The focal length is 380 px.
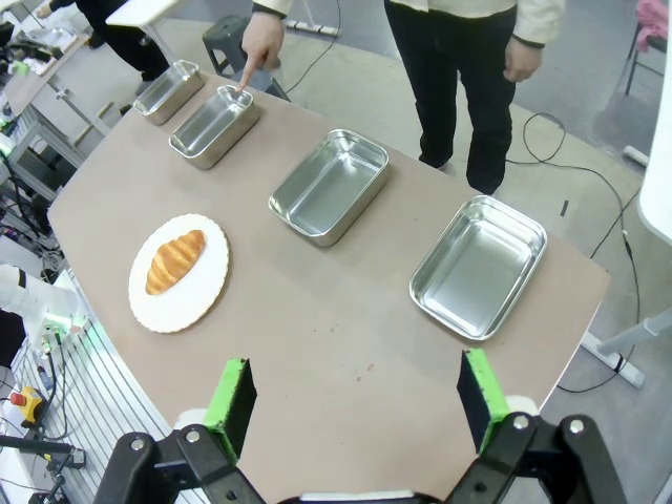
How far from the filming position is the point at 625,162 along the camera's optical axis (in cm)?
138.9

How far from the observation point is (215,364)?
557 millimetres

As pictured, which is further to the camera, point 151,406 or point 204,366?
point 151,406

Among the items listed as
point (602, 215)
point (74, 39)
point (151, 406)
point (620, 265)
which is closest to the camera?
point (151, 406)

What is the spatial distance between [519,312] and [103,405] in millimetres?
889

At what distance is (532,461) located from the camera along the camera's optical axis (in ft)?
0.28

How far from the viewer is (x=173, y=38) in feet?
9.78

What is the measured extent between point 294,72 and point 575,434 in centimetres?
249.4

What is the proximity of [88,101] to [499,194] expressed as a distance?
3.46 m

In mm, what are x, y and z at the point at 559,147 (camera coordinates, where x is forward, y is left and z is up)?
(1515, -1039, 524)

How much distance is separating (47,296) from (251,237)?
63.3 centimetres

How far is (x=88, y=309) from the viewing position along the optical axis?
872 mm

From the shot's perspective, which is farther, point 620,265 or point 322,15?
point 322,15

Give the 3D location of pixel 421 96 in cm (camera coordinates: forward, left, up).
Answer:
(118.2, -28.6, 55.2)

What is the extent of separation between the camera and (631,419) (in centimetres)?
100.5

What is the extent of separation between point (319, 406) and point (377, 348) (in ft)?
0.37

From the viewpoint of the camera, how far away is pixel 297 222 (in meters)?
0.63

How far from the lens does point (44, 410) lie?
2.472ft

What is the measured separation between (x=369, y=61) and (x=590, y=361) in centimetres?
198.0

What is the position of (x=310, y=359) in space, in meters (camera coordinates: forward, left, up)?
(0.524, 0.037, -0.141)

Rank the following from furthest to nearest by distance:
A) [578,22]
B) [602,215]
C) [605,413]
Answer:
[578,22] > [602,215] > [605,413]

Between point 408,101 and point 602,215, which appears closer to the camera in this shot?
point 602,215

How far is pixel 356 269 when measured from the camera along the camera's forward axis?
22.16 inches
